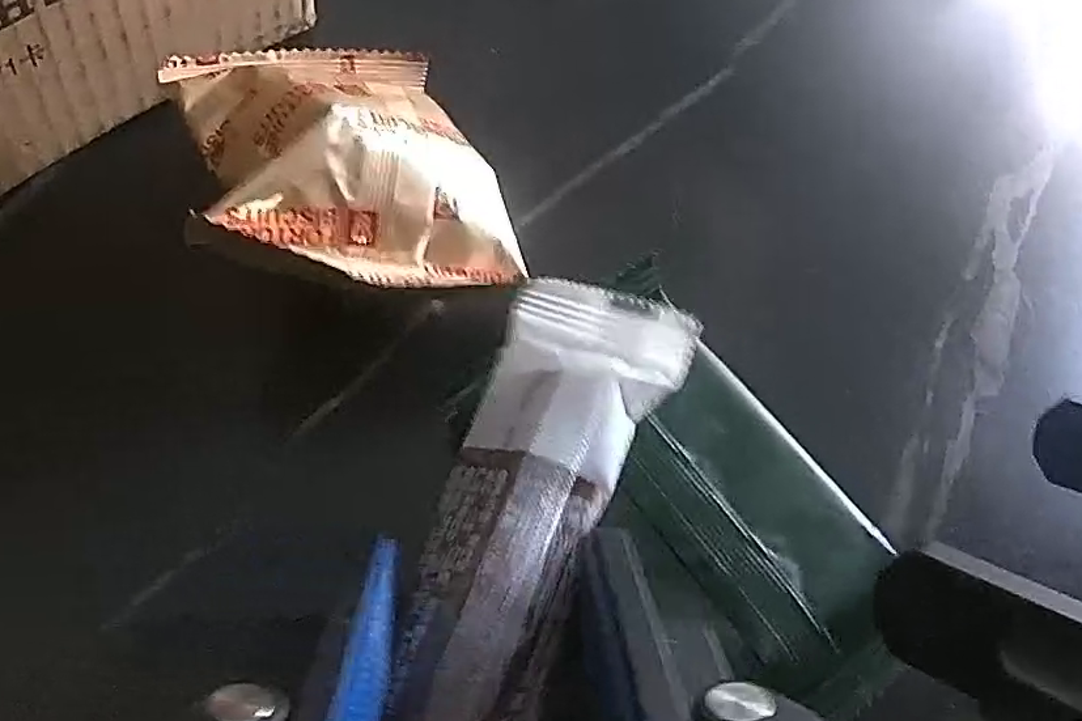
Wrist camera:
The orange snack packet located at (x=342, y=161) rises 0.041 meters from the table.
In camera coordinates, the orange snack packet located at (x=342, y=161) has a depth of 0.137 meters.
